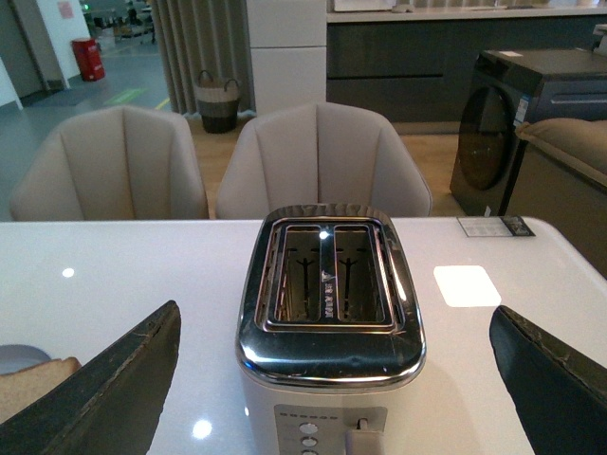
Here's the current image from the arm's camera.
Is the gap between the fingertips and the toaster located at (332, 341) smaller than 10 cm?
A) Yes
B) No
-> B) No
